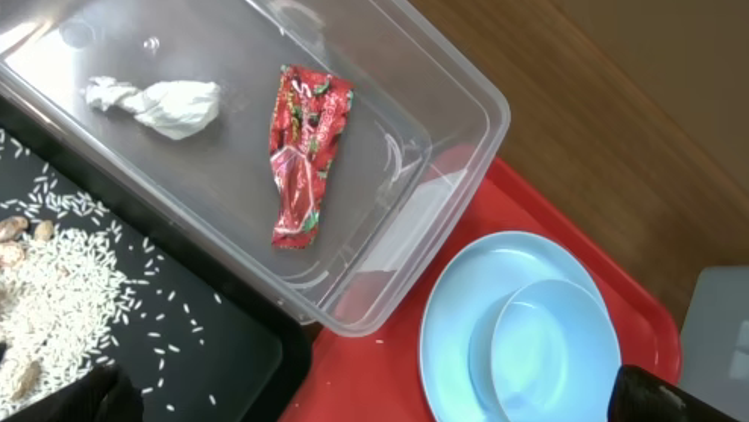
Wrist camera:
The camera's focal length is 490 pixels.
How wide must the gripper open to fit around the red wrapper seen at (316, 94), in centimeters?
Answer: 4.4 centimeters
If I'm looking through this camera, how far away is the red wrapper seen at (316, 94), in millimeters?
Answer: 364 millimeters
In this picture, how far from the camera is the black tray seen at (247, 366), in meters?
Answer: 0.319 meters
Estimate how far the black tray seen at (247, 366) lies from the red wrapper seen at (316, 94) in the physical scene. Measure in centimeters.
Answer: 19.6 centimeters
